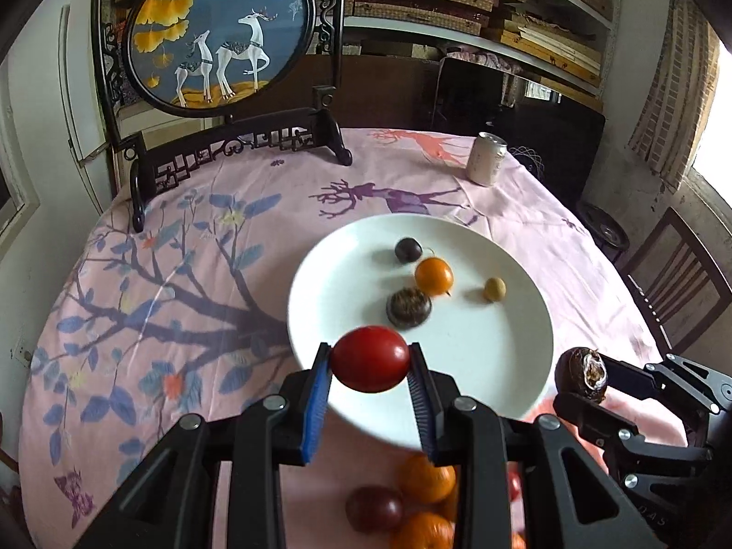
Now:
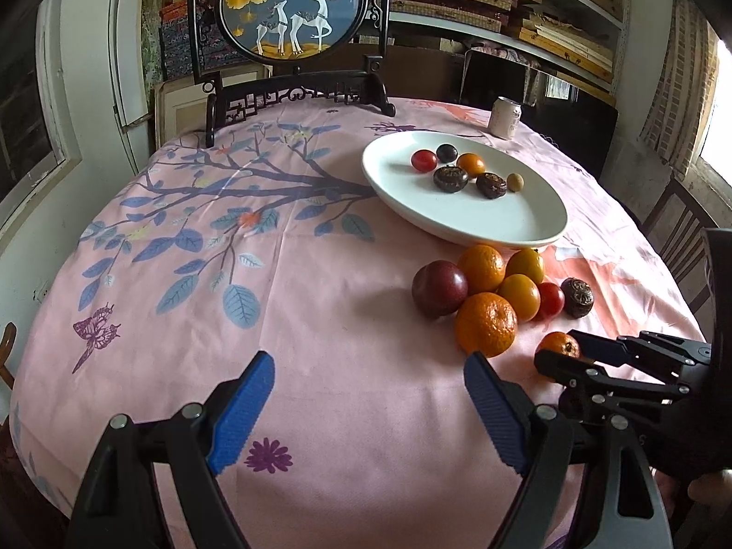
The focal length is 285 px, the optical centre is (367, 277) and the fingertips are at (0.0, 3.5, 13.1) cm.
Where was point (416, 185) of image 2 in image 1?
[364, 321]
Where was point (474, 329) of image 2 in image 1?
out of view
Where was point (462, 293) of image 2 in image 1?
[397, 520]
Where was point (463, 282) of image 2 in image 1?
[398, 509]
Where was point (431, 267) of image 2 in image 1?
[363, 495]
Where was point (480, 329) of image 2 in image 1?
out of view
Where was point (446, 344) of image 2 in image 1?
out of view
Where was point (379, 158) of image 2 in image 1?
[313, 286]
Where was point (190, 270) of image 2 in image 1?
[132, 451]
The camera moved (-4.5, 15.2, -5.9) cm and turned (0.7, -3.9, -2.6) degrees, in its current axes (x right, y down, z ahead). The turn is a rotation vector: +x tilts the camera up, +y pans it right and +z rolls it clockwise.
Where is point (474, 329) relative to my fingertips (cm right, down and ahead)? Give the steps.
Same point in image 1: out of view, so can't triangulate
Estimated depth ≈ 16.9 cm
Right of the camera ≈ 6.7 cm
Down from the camera ≈ 3.3 cm
Offset = (right, down, depth) − fingertips = (6.7, 3.3, 16.9) − (0.0, 3.5, 13.1) = (6.7, -0.2, 3.8) cm
Would the fingertips close on that exact spot? no
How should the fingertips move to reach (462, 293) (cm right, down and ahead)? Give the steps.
Same point in image 1: (397, 520)
Lens distortion: too large to triangulate
Estimated depth ≈ 18.5 cm
Right of the camera ≈ 6.4 cm
Down from the camera ≈ 1.1 cm
Offset = (right, down, depth) − fingertips = (6.4, 1.1, 18.5) − (0.0, 3.5, 13.1) = (6.4, -2.4, 5.4) cm
Would the fingertips close on that exact spot? no
